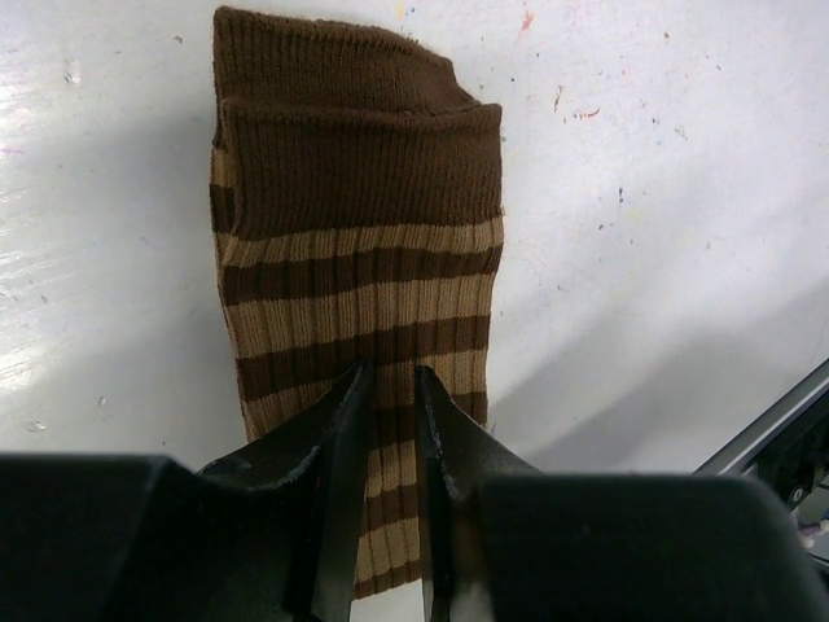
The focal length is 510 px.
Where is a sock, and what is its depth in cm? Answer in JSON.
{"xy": [355, 169], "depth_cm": 12.2}
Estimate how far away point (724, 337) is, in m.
0.278
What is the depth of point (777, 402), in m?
0.337
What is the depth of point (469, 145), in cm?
13.3
